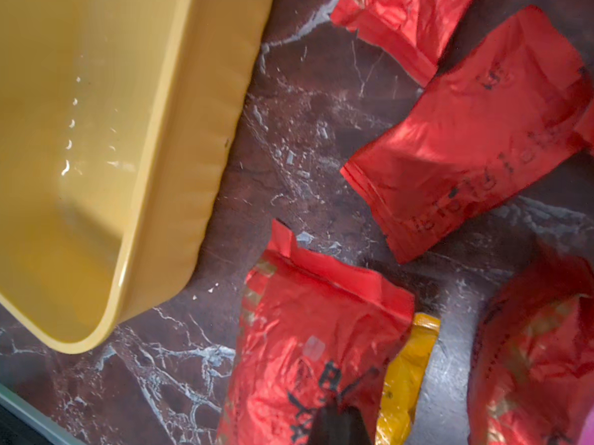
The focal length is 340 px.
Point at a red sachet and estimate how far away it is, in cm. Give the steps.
Pixel: (325, 318)
Opposite edges: (235, 364), (378, 410)
Span in the image = √((378 − 235)² + (410 − 364)²) = 150 px
True span ≈ 4.6 cm
Depth = focal length × true span ÷ span in the image = 340 × 4.6 ÷ 150 = 10.4 cm
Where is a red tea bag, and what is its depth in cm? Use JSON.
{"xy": [540, 372], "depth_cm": 10.6}
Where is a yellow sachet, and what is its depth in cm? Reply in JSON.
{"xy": [408, 368], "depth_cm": 14.8}
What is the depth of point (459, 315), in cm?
16.4
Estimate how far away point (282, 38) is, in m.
0.184
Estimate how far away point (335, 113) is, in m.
0.177
